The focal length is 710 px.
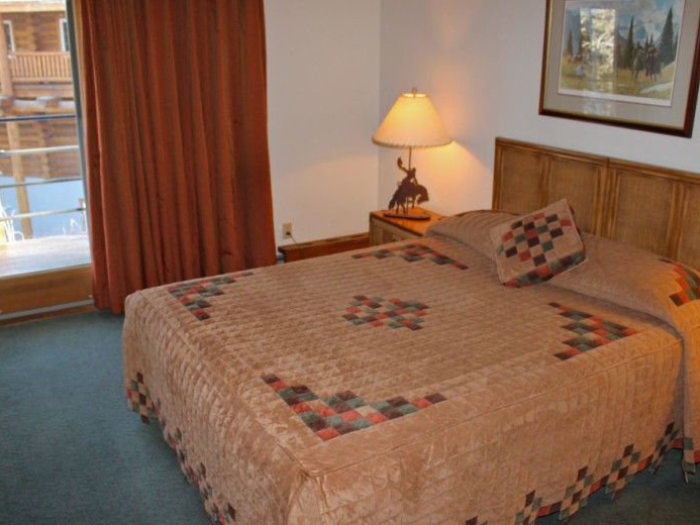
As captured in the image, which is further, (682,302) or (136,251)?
(136,251)

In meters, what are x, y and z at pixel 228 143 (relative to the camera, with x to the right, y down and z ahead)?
(-0.72, -0.71, 4.24)

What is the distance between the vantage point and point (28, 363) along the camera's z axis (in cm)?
360

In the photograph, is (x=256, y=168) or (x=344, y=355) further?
(x=256, y=168)

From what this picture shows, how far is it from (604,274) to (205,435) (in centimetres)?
167

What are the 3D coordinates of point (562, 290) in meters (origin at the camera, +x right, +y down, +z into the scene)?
(0.89, 0.12, 2.99)

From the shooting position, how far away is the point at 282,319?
270cm

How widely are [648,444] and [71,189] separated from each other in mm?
3308

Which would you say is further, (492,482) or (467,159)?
(467,159)

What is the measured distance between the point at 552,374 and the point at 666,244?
122cm

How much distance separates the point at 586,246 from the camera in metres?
3.07

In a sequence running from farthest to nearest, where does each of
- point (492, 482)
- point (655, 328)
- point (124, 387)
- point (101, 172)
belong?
point (101, 172) > point (124, 387) > point (655, 328) > point (492, 482)

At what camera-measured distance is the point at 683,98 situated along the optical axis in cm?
298

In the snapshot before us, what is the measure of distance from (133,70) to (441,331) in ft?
7.83

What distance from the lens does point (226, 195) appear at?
14.2 ft

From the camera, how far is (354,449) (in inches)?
74.3

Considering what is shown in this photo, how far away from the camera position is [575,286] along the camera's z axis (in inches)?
115

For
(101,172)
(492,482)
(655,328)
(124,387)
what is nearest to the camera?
(492,482)

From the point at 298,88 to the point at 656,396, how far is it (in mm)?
2948

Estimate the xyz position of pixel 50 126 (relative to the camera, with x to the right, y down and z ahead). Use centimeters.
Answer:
(-169, -77, 400)

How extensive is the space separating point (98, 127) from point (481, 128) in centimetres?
211

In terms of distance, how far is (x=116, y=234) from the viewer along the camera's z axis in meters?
4.05

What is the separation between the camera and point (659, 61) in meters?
3.03
